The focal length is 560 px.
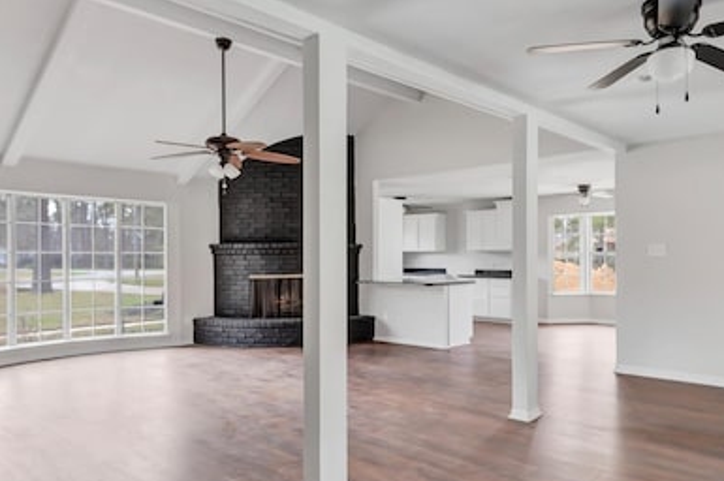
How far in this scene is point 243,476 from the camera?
336cm

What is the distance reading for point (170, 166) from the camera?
828 centimetres

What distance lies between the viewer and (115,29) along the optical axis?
17.7ft

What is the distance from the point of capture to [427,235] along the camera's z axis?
1140cm

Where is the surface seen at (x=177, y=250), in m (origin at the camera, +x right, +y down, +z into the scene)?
(-2.65, 0.16, 8.50)

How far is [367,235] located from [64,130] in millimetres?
4116

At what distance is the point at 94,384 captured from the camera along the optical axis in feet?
19.6

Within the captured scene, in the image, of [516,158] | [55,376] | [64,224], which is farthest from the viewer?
[64,224]

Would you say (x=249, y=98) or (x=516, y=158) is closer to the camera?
(x=516, y=158)

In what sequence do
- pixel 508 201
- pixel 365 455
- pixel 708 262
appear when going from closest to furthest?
pixel 365 455, pixel 708 262, pixel 508 201

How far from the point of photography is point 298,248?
8514mm

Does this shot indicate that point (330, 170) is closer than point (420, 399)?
Yes

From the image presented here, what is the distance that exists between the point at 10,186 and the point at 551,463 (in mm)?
6979

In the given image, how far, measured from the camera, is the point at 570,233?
33.5ft

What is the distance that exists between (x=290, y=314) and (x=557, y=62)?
20.3 ft

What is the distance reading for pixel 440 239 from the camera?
11.3 metres

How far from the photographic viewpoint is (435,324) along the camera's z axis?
303 inches

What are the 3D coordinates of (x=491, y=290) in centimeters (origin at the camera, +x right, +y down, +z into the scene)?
(256, 97, 1066)

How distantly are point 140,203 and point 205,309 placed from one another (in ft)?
5.92

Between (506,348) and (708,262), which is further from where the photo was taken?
(506,348)

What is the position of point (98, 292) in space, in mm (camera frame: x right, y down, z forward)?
(-3554, 715, 8049)

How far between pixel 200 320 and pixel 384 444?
529 cm

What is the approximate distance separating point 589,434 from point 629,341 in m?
2.28
